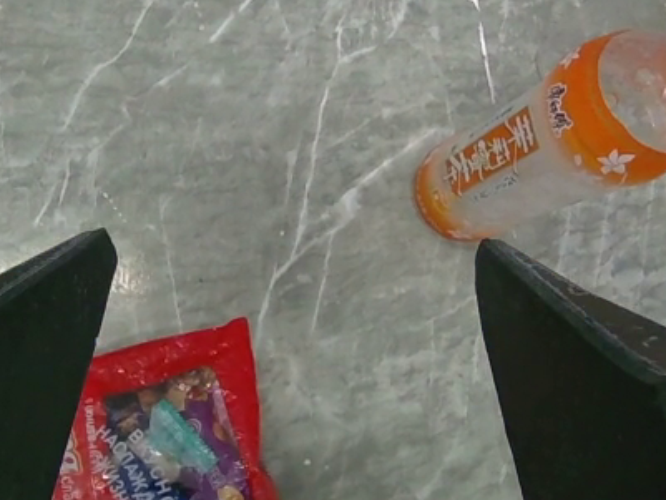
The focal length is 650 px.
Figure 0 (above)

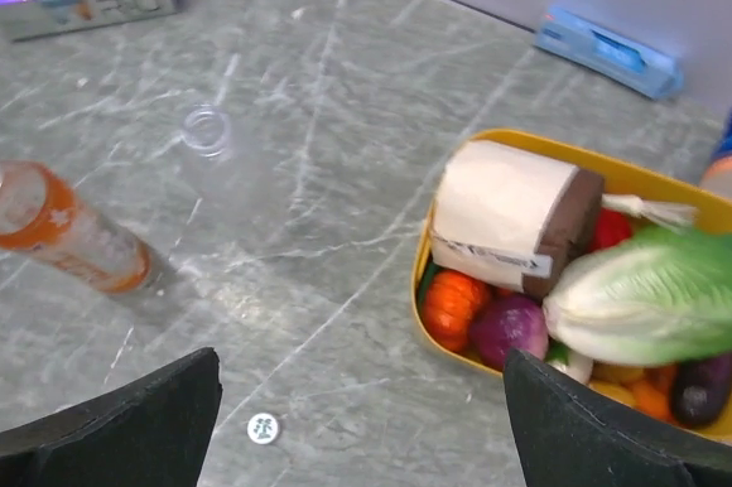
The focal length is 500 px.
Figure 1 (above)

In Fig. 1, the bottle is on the left.
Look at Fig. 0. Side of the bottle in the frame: right.
